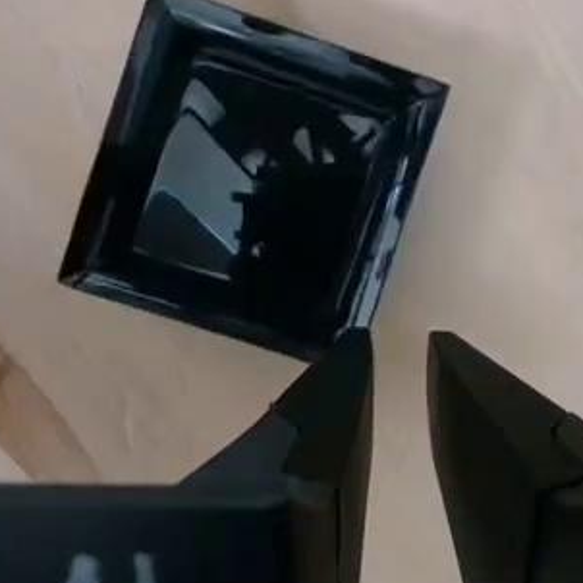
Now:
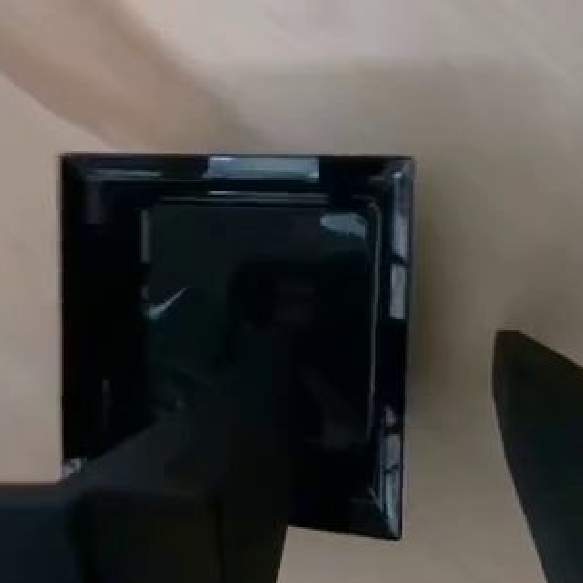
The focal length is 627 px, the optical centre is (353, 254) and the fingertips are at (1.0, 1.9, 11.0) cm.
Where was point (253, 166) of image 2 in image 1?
[312, 52]
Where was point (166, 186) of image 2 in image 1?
[225, 44]
